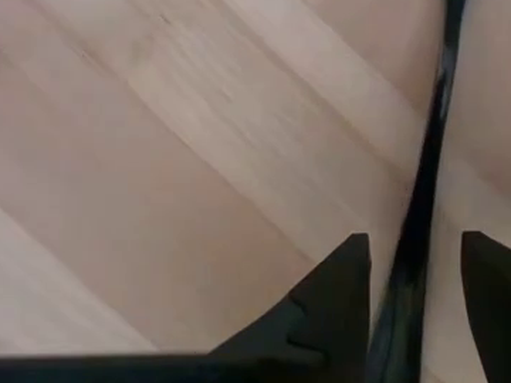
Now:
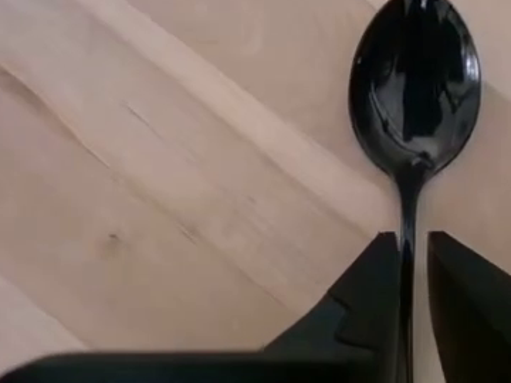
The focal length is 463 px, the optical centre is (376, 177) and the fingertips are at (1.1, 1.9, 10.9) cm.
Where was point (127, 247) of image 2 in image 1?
[8, 63]
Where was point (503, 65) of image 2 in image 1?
out of view
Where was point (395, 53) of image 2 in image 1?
out of view
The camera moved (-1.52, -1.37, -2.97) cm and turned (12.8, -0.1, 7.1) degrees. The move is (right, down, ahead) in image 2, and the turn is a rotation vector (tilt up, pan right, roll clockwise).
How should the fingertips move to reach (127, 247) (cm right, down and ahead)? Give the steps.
Same point in image 1: (8, 63)
Lens distortion: small
Corrected for the turn = (8, 63) rotated by (-12.8, 0.1, -7.1) degrees = (11, 213)
Shift in x = 11 - 127 = -116 px
Pixels from centre = 11 - 376 = -365 px
Depth = (focal length * move right - pixels from centre * move ahead) / shift = (463 * (-1.52) - (-365) * (-2.97)) / (-116) = (-703.76 - 1084.05) / (-116) = -1787.81 / (-116) = 15.4 cm
Right of the camera = (x - centre x) * depth / focal length = (127 - 376) * 15.4 / 463 = -8.3 cm
Down from the camera = (y - centre y) * depth / focal length = (247 - 177) * 15.4 / 463 = 2.3 cm
From the fingertips = (right, down, depth) - fingertips = (-8.3, 2.3, 15.4) - (1.1, 1.9, 10.9) = (-9.4, 0.4, 4.5) cm
Between the fingers? no
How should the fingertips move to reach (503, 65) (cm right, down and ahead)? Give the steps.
Same point in image 1: out of view, so can't triangulate
Estimated depth ≈ 15.7 cm
Right of the camera = (x - centre x) * depth / focal length = (503 - 376) * 15.7 / 463 = 4.3 cm
Down from the camera = (y - centre y) * depth / focal length = (65 - 177) * 15.7 / 463 = -3.8 cm
From the fingertips = (right, down, depth) - fingertips = (4.3, -3.8, 15.7) - (1.1, 1.9, 10.9) = (3.2, -5.7, 4.8) cm
Between the fingers? no
